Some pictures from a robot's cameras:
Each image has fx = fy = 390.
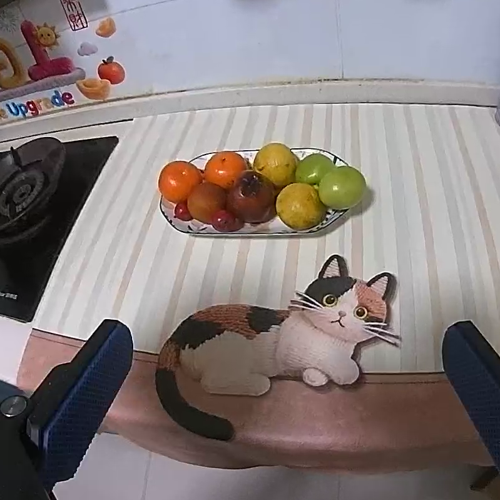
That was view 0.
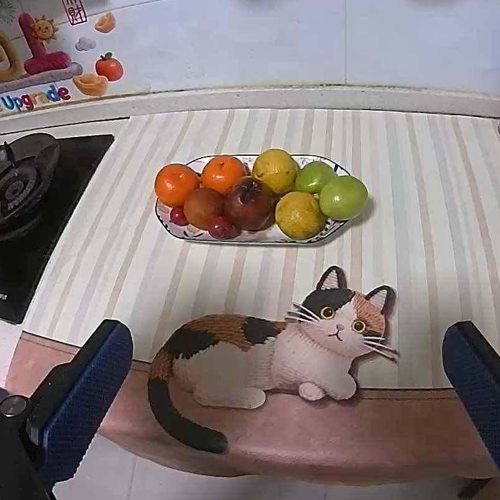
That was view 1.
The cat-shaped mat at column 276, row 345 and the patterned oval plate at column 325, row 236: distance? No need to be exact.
about 147 millimeters

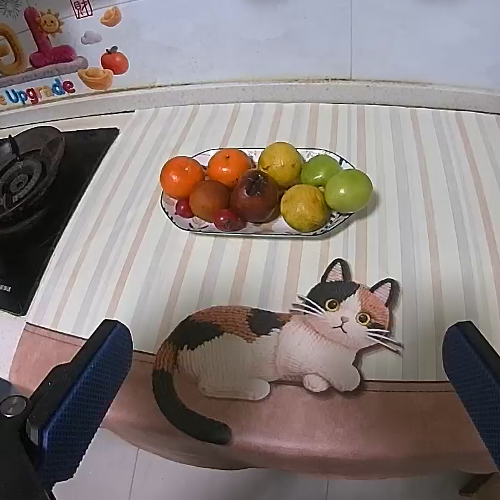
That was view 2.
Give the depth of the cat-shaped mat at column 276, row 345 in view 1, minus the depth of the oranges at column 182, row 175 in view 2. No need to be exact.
-97 millimeters

